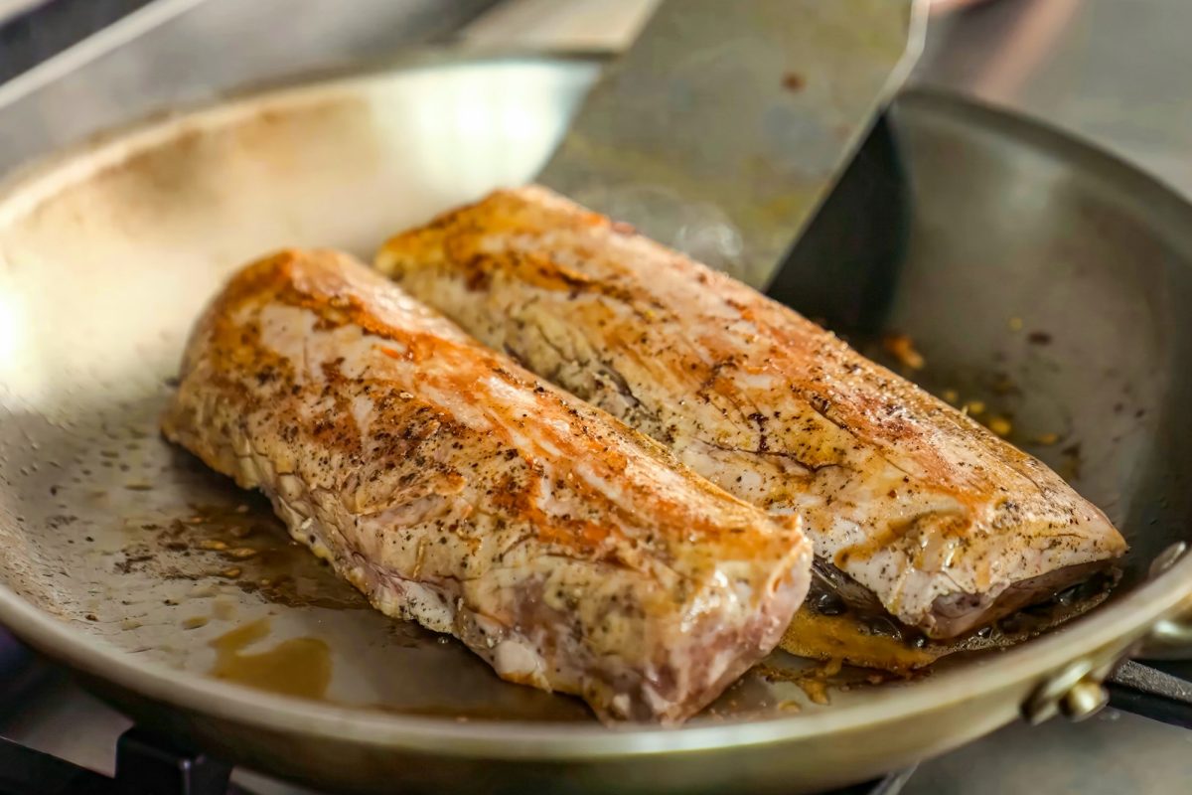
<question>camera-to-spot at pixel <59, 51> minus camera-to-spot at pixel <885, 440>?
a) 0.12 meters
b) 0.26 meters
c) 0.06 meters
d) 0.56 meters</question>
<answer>a)</answer>
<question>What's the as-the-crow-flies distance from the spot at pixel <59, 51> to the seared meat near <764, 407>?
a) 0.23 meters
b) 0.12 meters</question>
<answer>a)</answer>
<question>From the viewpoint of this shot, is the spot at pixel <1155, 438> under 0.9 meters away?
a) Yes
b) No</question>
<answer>a)</answer>
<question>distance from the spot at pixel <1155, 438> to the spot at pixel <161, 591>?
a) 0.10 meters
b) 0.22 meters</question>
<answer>b)</answer>
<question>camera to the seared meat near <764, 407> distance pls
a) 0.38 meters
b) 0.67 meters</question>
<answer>a)</answer>
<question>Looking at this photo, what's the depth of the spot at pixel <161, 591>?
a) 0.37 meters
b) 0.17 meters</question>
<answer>a)</answer>
